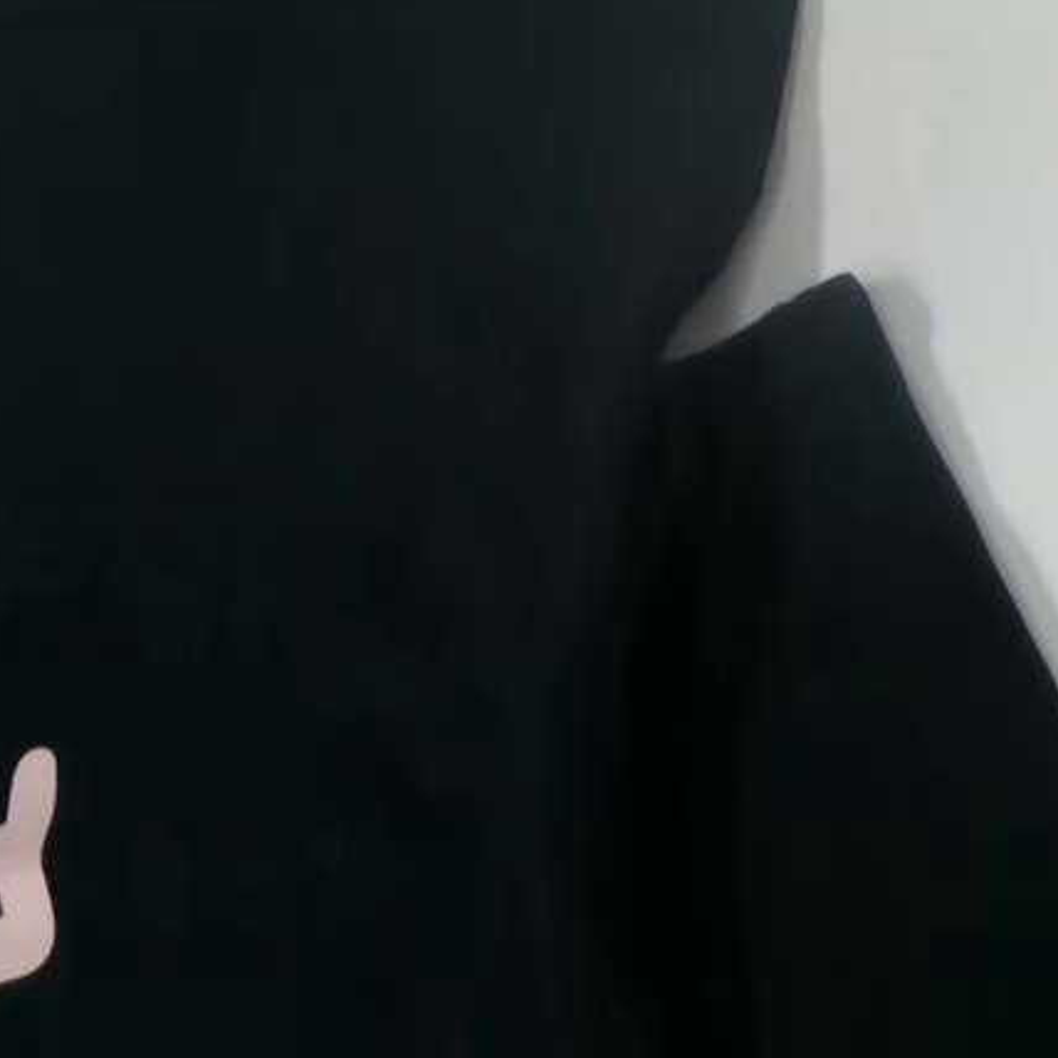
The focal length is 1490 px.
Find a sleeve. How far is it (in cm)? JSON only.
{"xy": [861, 713], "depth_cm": 23.4}
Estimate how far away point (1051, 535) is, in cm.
23.3
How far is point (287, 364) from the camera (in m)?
0.327
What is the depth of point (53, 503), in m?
0.348
